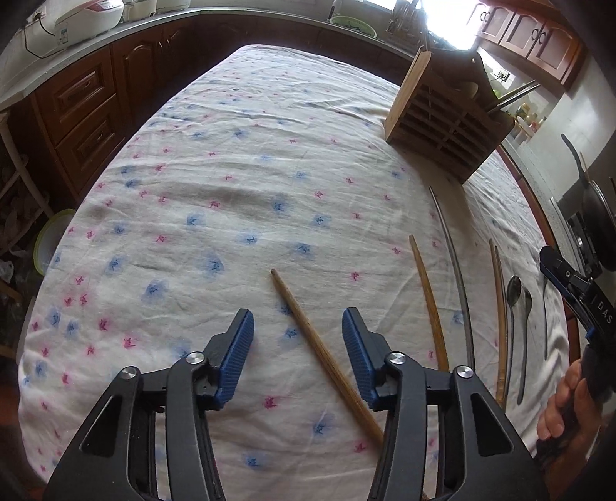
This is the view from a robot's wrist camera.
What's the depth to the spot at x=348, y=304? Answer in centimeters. 14.9 cm
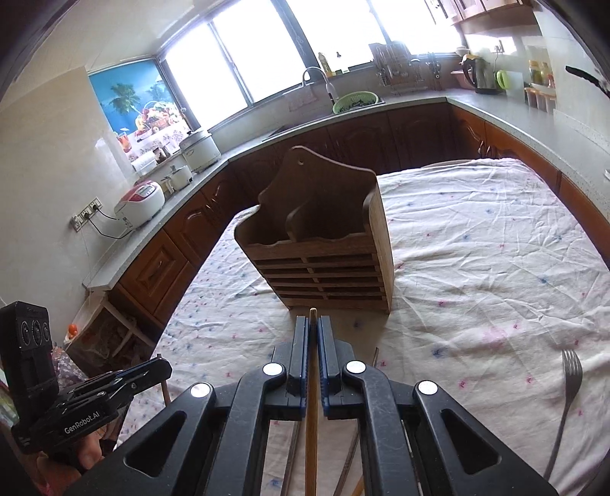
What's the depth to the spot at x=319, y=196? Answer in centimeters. 24.2 cm
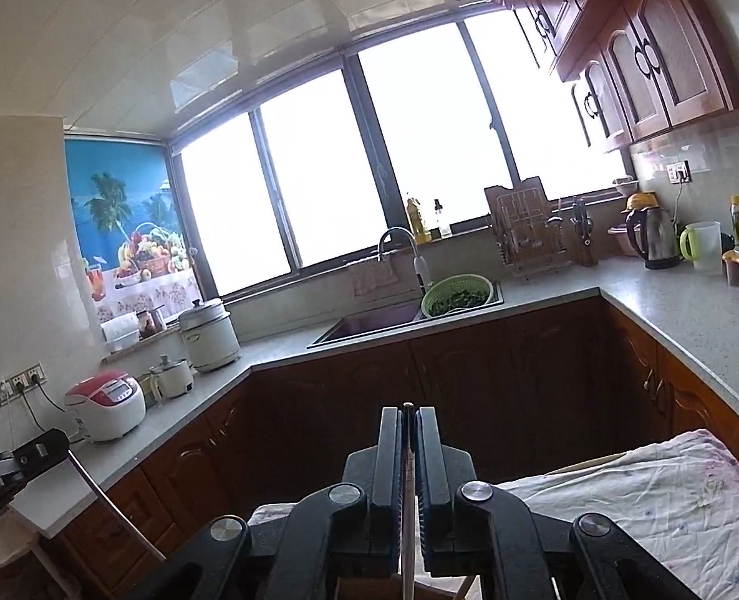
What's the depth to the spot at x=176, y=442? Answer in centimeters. 112.5 cm
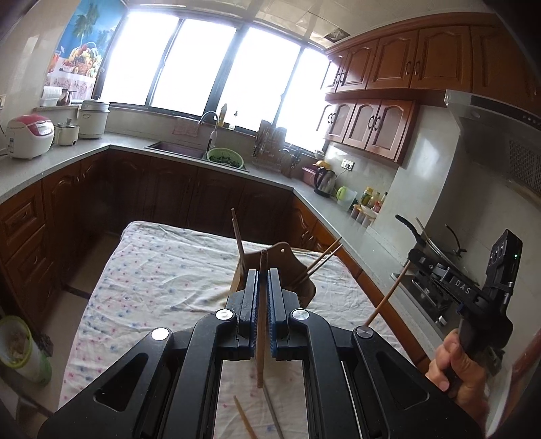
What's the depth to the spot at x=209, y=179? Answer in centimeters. 141.7 cm
